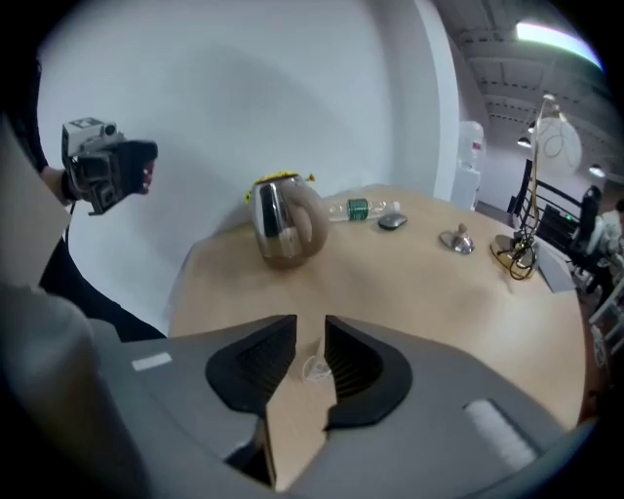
**Determine whether the point seen at x=314, y=367 is positioned at a distance of less than 30 cm from the camera. Answer yes or no.**
Yes.

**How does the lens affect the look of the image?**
Fisheye distortion with dark, rounded corners

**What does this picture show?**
A gripper's wide-angle view of a round wooden-topped table holding a shiny metal pitcher, a plastic bottle, a computer mouse, a metal lid and a lamp, with a person partly visible at the left.

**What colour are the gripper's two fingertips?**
Black

